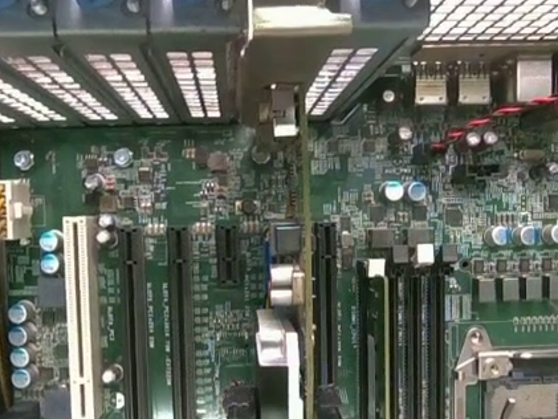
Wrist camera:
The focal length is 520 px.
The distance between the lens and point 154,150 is 8.7 in.
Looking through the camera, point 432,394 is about 8.9 in away.
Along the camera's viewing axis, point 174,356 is 8.6 in out.
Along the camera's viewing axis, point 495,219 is 9.2 in out.
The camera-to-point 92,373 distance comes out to 8.0 in.
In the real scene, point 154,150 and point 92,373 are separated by 3.8 in, point to point.
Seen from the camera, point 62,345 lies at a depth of 8.4 in.
